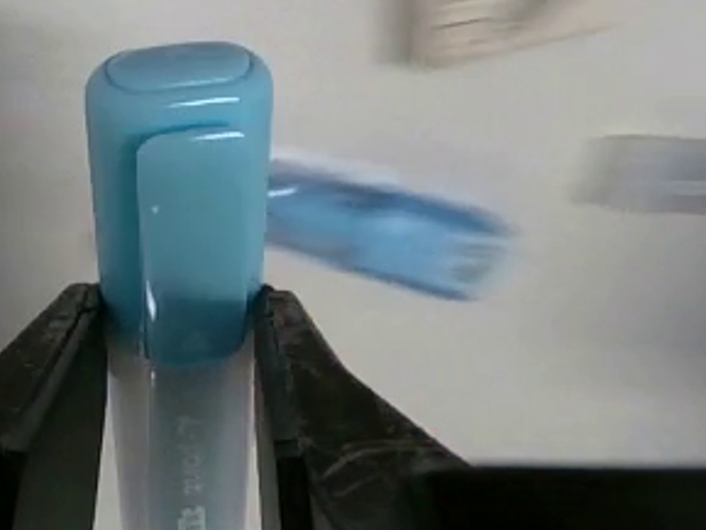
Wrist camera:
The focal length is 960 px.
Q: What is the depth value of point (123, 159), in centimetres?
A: 11.9 centimetres.
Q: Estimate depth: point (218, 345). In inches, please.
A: 5.5 inches.
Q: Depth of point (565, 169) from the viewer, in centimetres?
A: 30.8 centimetres.
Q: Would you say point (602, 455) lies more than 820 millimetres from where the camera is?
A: Nope.
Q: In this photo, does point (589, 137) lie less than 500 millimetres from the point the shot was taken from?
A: Yep.
